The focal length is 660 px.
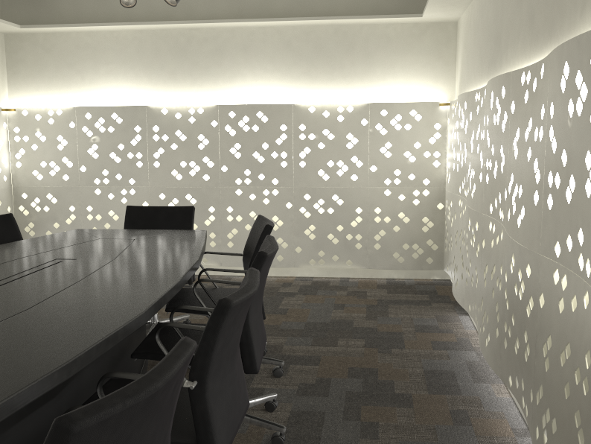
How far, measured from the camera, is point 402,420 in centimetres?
269

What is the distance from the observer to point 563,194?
197 centimetres

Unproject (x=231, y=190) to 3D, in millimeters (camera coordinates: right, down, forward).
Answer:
(-515, -255, 5344)

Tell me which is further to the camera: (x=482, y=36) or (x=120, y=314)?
(x=482, y=36)

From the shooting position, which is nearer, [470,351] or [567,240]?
[567,240]

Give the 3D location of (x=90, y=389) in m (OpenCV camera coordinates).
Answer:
(-0.70, 0.57, 2.24)

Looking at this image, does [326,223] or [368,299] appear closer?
[368,299]

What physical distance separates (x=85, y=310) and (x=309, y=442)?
1058 mm

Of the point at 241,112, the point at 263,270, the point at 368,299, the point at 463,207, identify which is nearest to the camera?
the point at 263,270

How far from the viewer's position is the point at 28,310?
1.91 metres

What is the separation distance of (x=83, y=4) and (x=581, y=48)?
15.2ft

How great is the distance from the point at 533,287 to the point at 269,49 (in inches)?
141

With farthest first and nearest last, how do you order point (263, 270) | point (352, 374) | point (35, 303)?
point (352, 374), point (263, 270), point (35, 303)

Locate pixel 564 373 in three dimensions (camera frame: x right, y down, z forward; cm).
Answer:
(78, 44, 190)

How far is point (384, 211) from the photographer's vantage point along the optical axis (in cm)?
521

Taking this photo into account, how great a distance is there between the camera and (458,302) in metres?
4.15

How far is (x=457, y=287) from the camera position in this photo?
422cm

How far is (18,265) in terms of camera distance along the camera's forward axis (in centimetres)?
260

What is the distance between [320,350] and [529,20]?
193cm

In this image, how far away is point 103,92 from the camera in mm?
5499

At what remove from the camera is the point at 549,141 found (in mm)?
2097

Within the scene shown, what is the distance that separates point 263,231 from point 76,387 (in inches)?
45.8

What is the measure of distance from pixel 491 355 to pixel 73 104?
408 cm
